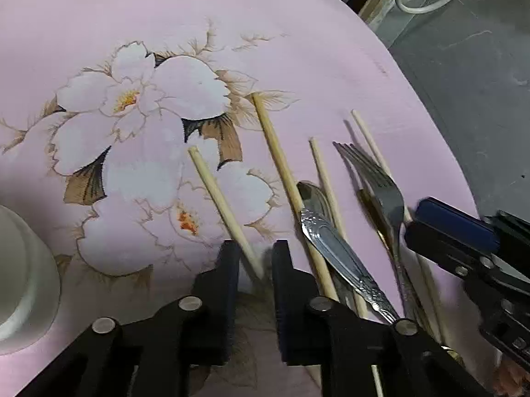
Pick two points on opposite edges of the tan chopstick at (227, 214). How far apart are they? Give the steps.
Real span ≈ 7.2 cm
Endpoints: (194, 146), (260, 280)
Apparent span = √((260 - 194)² + (280 - 146)²) = 149 px
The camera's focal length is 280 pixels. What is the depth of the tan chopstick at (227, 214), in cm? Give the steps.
Depth = focal length × real span / apparent span = 280 × 7.2 / 149 = 13.5 cm
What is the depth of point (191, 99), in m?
0.152
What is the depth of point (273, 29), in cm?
22.0
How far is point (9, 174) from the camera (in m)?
0.098
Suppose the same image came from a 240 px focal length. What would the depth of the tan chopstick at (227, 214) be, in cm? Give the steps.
Depth = focal length × real span / apparent span = 240 × 7.2 / 149 = 11.6 cm
